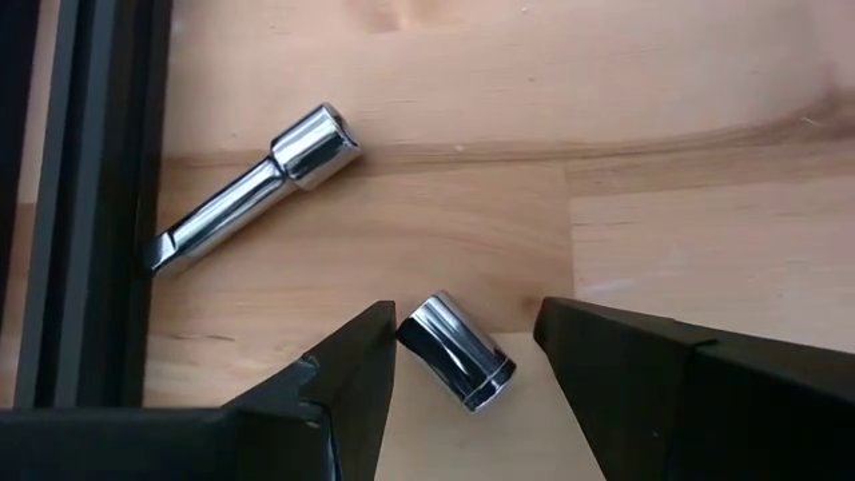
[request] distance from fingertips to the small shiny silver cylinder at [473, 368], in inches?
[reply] 0.5 in
